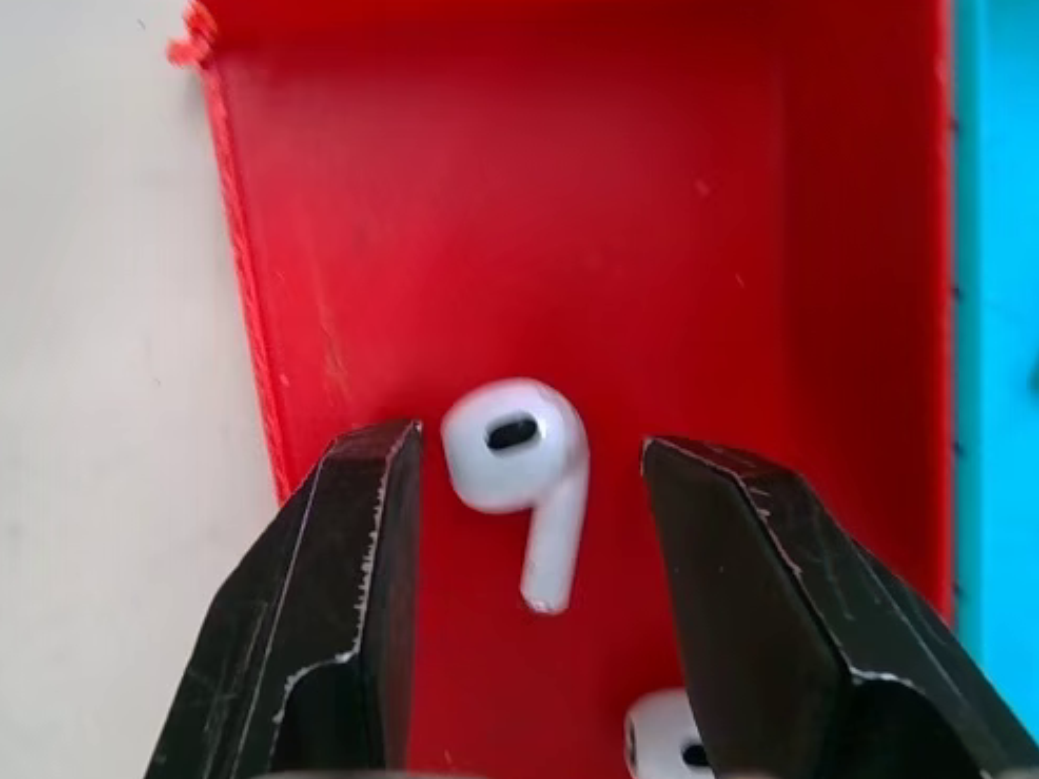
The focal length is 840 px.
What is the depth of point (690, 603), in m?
0.088
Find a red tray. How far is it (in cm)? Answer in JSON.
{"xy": [610, 152], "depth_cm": 10.4}
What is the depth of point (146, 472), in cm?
11.0
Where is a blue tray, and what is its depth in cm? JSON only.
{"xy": [1037, 26], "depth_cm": 10.5}
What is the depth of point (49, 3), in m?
0.098
